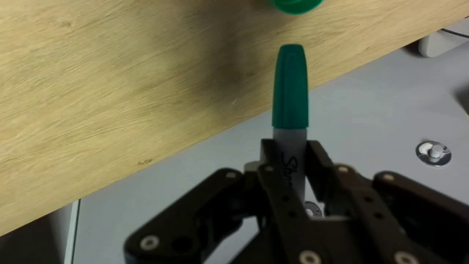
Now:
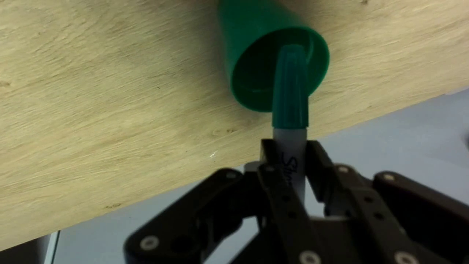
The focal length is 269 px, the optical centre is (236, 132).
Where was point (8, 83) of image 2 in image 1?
[70, 23]
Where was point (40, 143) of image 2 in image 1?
[89, 88]
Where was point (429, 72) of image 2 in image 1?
[415, 12]
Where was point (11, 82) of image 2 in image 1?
[72, 22]
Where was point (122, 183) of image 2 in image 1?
[155, 135]
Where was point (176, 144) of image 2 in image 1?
[204, 90]
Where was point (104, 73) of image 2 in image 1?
[148, 13]
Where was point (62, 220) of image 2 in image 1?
[99, 178]
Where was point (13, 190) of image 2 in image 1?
[60, 143]
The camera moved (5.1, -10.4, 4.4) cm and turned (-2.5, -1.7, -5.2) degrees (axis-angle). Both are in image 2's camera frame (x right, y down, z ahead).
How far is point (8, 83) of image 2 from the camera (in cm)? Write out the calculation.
In image 1: (70, 23)
Lens distortion: small
Corrected for the turn = (70, 23) rotated by (2.5, 1.7, 5.2) degrees = (89, -3)
Disparity in y = -3 - 83 = -86 px
Pixels from centre = -3 - 132 = -135 px
Depth = (focal length * move down - pixels from centre * move ahead) / disparity = (269 * (-10.4) - (-135) * 4.4) / (-86) = (-2797.6 - (-594)) / (-86) = -2203.6 / (-86) = 25.6 cm
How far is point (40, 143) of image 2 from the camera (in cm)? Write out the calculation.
In image 1: (89, 88)
Lens distortion: small
Corrected for the turn = (89, 88) rotated by (2.5, 1.7, 5.2) degrees = (103, 64)
Disparity in y = 64 - 143 = -79 px
Pixels from centre = 64 - 132 = -68 px
Depth = (focal length * move down - pixels from centre * move ahead) / disparity = (269 * (-10.4) - (-68) * 4.4) / (-79) = (-2797.6 - (-299.2)) / (-79) = -2498.4 / (-79) = 31.6 cm
